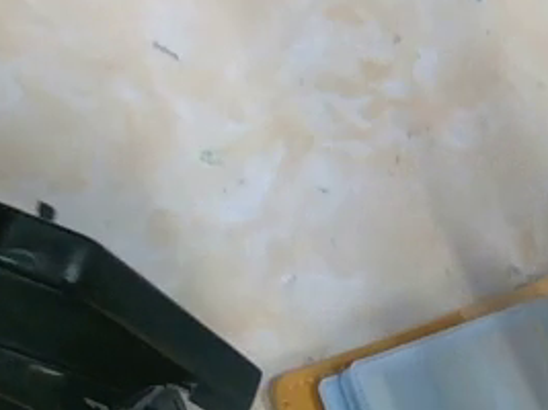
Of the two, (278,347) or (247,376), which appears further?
(278,347)

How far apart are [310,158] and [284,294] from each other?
39 millimetres

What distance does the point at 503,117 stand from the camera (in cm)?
26.6

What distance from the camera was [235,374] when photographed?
0.18m

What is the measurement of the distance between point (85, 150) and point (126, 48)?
0.101 feet

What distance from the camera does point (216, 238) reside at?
9.26 inches

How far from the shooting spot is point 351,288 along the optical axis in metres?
0.24

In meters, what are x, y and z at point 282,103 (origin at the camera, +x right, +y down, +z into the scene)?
(0.003, -0.027, 0.251)

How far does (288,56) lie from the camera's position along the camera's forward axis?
256 mm

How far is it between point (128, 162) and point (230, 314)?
4.7 centimetres

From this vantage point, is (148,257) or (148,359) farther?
(148,257)

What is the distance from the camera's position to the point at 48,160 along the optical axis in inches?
9.15

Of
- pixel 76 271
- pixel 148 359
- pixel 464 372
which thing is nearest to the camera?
pixel 76 271

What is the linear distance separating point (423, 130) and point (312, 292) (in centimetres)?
6.0

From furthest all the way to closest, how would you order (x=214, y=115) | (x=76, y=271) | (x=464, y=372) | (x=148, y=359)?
(x=214, y=115), (x=464, y=372), (x=148, y=359), (x=76, y=271)

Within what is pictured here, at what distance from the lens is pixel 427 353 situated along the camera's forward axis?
0.23 metres

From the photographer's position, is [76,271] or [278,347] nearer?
[76,271]

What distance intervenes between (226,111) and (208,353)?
8.8 cm

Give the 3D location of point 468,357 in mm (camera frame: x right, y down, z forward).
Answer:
(51, 40, 226)

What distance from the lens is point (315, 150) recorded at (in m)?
0.25

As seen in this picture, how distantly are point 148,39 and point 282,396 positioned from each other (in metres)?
0.10

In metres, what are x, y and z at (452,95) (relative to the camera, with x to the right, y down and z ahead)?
(0.054, -0.033, 0.264)

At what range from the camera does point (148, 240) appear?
231mm
